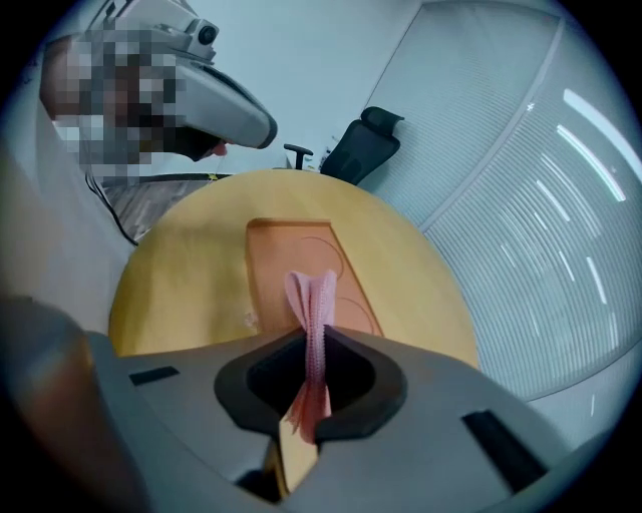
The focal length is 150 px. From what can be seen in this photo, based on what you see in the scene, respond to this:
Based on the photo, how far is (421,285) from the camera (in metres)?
0.413

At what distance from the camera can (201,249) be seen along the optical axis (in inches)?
8.72

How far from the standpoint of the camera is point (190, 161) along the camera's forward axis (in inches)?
44.63

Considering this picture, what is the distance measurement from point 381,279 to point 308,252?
0.226 meters

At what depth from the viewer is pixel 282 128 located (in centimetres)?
120.6

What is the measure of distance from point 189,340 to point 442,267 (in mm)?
828

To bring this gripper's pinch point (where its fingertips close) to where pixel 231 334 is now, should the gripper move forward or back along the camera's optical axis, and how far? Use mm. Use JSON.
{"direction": "forward", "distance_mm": 67}

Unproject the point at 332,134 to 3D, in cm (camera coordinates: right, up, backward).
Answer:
(13.2, 127.9, -137.4)

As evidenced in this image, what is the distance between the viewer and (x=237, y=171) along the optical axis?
1.439m

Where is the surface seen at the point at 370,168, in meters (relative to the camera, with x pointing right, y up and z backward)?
(0.323, 0.548, -0.871)

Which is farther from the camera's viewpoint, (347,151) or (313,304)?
(347,151)

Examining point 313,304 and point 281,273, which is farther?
point 281,273

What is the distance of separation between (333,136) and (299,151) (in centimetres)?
63.0

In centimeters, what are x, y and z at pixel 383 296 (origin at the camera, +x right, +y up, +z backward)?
(14.5, -9.6, -32.4)

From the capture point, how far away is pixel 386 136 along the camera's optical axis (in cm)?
78.0

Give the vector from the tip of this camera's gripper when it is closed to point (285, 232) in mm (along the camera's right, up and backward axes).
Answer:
(-45, 85, -117)

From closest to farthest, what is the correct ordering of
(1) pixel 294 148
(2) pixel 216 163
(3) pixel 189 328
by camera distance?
(3) pixel 189 328 < (1) pixel 294 148 < (2) pixel 216 163

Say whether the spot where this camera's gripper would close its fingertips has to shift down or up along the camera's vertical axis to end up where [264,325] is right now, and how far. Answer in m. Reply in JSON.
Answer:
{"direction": "down", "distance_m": 0.022}

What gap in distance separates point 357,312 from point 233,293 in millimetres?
182

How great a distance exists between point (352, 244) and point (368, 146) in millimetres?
900

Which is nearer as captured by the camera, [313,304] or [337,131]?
[313,304]

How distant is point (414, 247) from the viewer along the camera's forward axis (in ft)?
1.746

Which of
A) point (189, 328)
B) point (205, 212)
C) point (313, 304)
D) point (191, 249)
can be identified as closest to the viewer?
point (313, 304)

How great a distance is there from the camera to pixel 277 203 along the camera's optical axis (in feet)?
1.219

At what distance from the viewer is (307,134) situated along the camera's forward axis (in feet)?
4.321

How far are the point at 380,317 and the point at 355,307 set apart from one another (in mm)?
132

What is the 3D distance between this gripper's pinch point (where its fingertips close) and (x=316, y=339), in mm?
13
